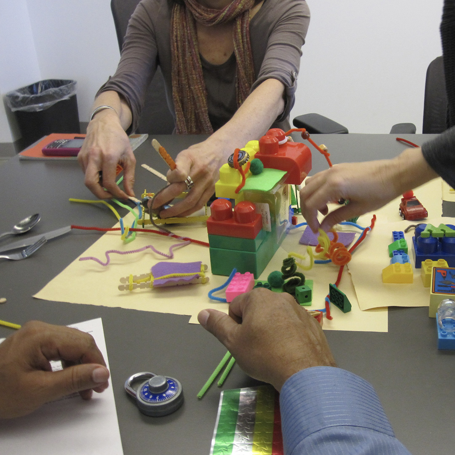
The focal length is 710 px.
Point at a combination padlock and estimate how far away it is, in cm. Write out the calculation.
Pixel: (155, 393)
Edges: (124, 382), (182, 403)
Size in the image = sqrt((182 - 124)^2 + (403 - 382)^2) = 62 px
Physical size: about 6.3 cm
Distance = focal length * physical size / size in the image = 710 * 6.3 / 62 = 72.1 cm
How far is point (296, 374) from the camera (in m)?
0.69
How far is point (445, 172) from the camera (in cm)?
81.4
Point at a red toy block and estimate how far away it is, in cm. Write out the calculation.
Pixel: (234, 220)
Edges: (209, 216), (261, 223)
Size in the image = sqrt((261 - 209)^2 + (223 - 216)^2) = 52 px
Physical size: about 6.6 cm
Distance = focal length * physical size / size in the image = 710 * 6.6 / 52 = 90.1 cm
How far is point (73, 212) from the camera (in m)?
1.12
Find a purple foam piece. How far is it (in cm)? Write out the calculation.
Pixel: (314, 237)
Edges: (300, 237), (353, 237)
Size in the image = 353 - 300 = 53 px
Physical size: about 7.3 cm
Distance = focal length * physical size / size in the image = 710 * 7.3 / 53 = 97.8 cm
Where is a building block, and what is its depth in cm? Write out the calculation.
Pixel: (243, 258)
Edges: (210, 266), (276, 250)
Size in the image = sqrt((276 - 210)^2 + (266 - 250)^2) = 68 px
Physical size: about 8.6 cm
Distance = focal length * physical size / size in the image = 710 * 8.6 / 68 = 89.8 cm
